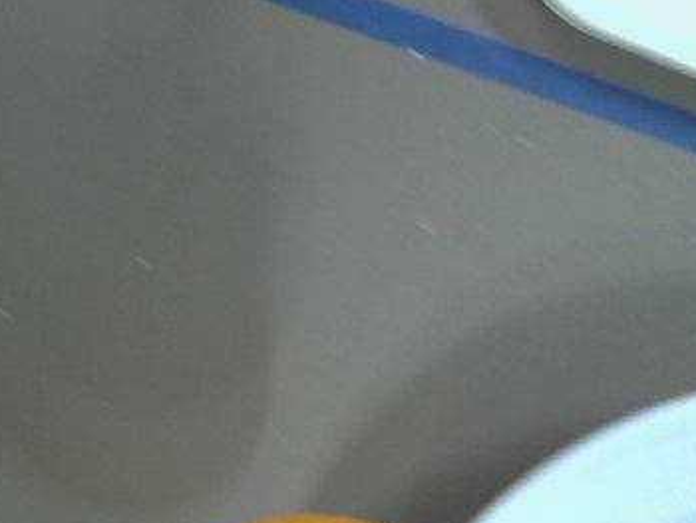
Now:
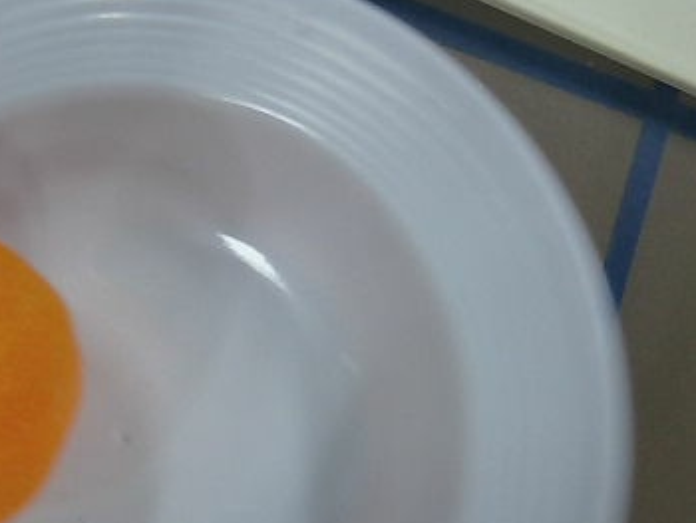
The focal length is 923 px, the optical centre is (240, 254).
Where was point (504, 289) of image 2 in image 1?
out of view
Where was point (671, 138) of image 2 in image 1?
out of view
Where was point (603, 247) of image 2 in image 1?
out of view
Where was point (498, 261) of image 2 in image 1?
out of view
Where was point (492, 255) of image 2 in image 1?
out of view
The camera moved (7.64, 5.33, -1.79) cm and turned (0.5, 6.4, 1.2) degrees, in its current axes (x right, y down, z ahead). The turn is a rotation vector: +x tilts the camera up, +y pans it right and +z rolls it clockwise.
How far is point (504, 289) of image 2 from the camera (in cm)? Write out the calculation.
In image 1: out of view, so can't triangulate
Depth by eye ≈ 25.5 cm
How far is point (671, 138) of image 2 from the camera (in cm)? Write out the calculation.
In image 1: out of view, so can't triangulate
Depth by eye ≈ 30.1 cm
